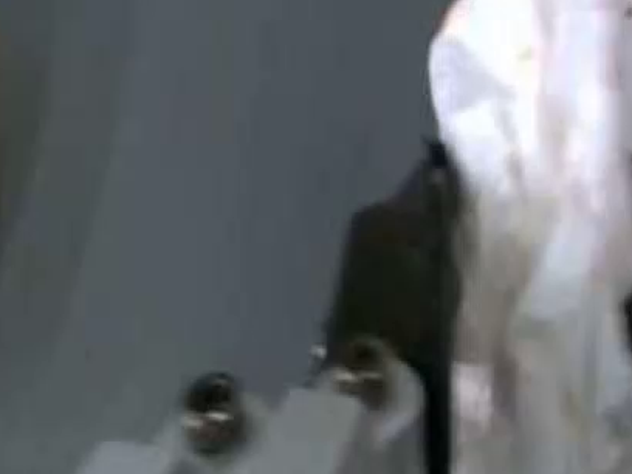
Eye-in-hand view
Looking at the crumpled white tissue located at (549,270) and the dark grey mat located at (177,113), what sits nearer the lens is the crumpled white tissue.
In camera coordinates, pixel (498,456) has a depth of 10.1 cm.
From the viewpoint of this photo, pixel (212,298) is 13.0 cm away.
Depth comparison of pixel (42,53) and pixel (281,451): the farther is pixel (42,53).
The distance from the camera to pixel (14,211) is 14.1 cm.
